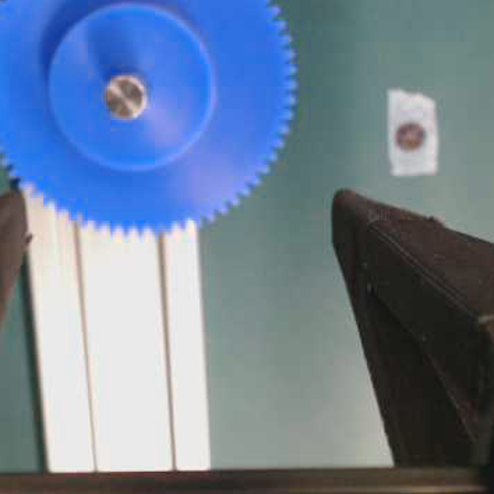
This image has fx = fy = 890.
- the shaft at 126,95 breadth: 1.2 centimetres
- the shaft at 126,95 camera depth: 25.3 centimetres
